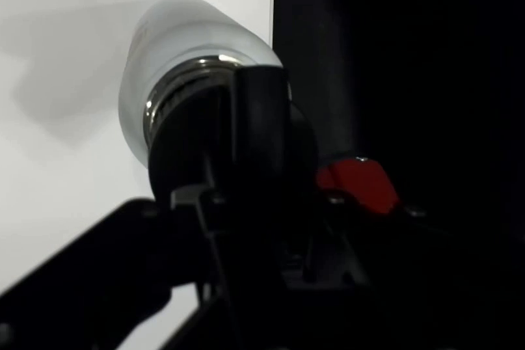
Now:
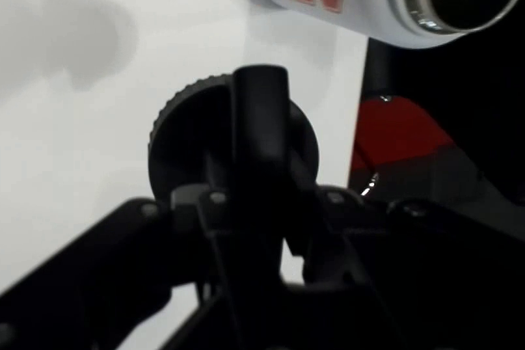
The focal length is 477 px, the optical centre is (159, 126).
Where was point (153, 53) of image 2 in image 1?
[37, 142]
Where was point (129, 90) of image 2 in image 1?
[16, 179]
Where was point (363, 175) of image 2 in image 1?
hidden
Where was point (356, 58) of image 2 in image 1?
hidden
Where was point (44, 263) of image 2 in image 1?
on the gripper
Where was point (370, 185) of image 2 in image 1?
hidden
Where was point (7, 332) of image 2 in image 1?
on the gripper
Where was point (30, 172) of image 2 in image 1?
out of view
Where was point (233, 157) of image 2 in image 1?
on the gripper
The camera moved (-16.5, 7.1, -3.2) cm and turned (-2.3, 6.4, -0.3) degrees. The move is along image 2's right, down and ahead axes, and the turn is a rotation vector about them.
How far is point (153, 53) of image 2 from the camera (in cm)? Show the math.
Match in image 1: (37, 142)
Lens distortion: small
Corrected for the turn = (37, 142) rotated by (2.3, -6.4, 0.3) degrees = (-22, 122)
Parallax in x = -22 − 153 = -175 px
Pixels from centre = -22 − 159 = -181 px
Depth = (focal length × move right − pixels from centre × move ahead) ÷ parallax = (477 × (-16.5) − (-181) × (-3.2)) ÷ (-175) = (-7870.5 − 579.2) ÷ (-175) = -8449.7 ÷ (-175) = 48.3 cm
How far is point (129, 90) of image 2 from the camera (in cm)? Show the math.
Match in image 1: (16, 179)
Lens distortion: small
Corrected for the turn = (16, 179) rotated by (2.3, -6.4, 0.3) degrees = (-44, 161)
Parallax in x = -44 − 129 = -173 px
Pixels from centre = -44 − 159 = -203 px
Depth = (focal length × move right − pixels from centre × move ahead) ÷ parallax = (477 × (-16.5) − (-203) × (-3.2)) ÷ (-173) = (-7870.5 − 649.6) ÷ (-173) = -8520.1 ÷ (-173) = 49.2 cm
